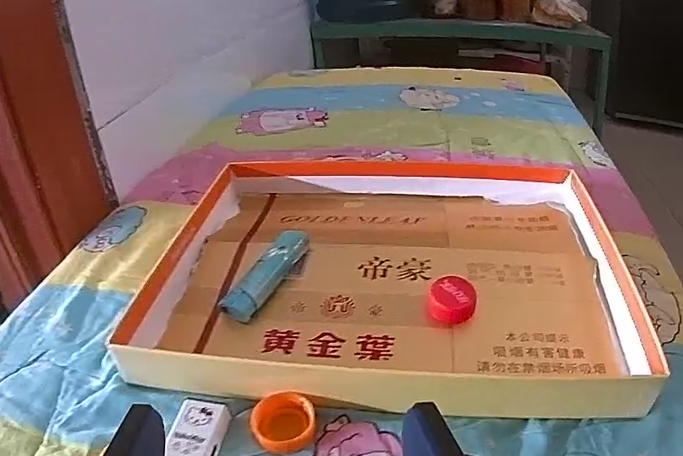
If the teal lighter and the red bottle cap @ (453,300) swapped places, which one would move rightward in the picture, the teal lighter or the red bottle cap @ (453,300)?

the teal lighter

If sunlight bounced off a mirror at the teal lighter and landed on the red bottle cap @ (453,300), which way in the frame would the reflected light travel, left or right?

right

